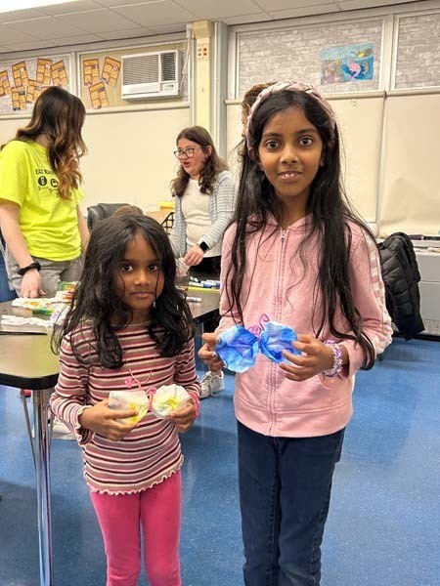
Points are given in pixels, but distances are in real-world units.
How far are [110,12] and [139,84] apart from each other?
0.83m

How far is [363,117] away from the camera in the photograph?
180 inches

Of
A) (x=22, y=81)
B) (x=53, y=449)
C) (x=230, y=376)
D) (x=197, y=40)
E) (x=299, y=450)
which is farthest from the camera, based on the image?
(x=22, y=81)

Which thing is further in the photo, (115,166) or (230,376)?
(115,166)

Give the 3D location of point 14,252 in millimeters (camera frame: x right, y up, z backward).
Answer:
(-757, 149, -1931)

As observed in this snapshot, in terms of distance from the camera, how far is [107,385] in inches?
42.4

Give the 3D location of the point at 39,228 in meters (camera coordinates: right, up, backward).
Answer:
(-0.69, 0.25, -2.01)

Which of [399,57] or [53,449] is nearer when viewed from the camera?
[53,449]

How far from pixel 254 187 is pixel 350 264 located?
26cm

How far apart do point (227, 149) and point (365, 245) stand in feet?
14.1

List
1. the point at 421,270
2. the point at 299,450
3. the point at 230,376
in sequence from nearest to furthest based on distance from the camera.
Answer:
the point at 299,450 < the point at 230,376 < the point at 421,270

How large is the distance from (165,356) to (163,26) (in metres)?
4.69

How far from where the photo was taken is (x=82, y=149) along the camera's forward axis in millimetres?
2105

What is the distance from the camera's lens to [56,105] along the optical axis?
1.99 metres

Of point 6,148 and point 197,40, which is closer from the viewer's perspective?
point 6,148

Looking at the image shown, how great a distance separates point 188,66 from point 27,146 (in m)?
3.52

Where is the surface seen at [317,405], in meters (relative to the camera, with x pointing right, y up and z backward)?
(0.19, -0.22, -1.04)

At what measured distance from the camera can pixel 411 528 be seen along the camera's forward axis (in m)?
1.86

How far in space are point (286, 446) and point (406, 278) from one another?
2842 millimetres

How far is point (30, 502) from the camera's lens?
1992mm

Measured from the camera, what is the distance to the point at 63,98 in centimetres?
200

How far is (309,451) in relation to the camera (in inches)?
41.3

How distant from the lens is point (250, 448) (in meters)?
1.12
